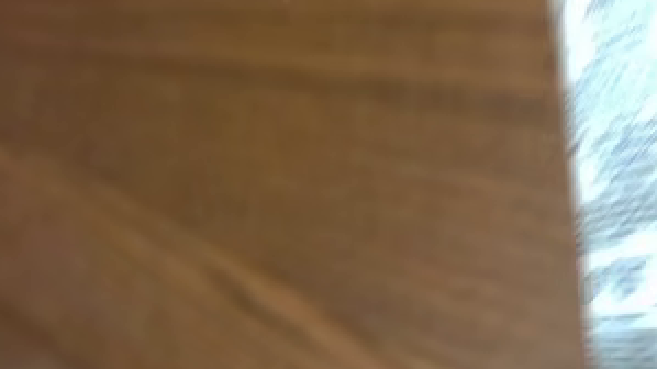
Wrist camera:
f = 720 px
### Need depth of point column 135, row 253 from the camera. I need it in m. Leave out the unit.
0.309

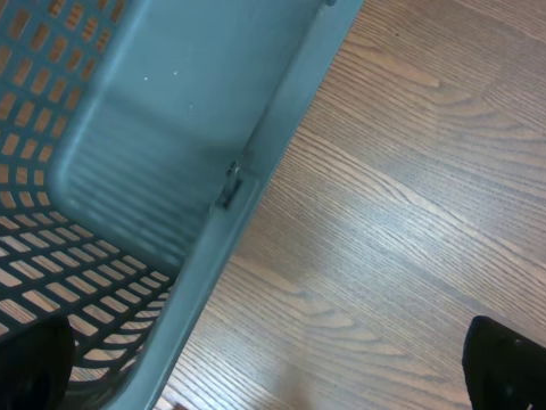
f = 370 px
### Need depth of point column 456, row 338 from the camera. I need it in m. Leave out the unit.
0.412

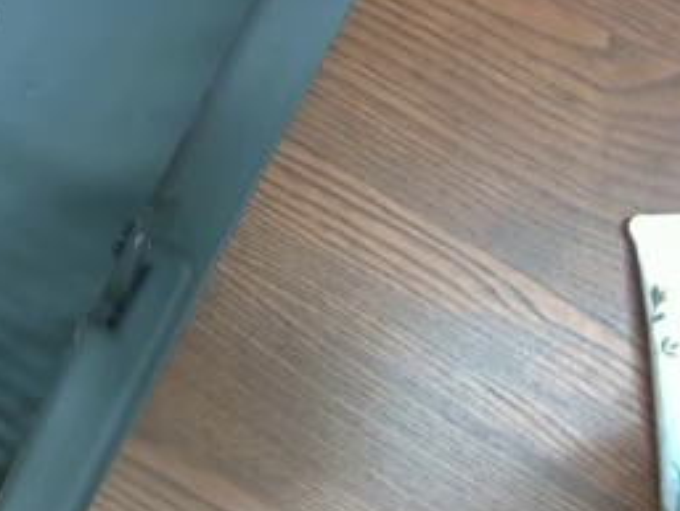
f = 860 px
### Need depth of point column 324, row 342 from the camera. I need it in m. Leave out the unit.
0.432

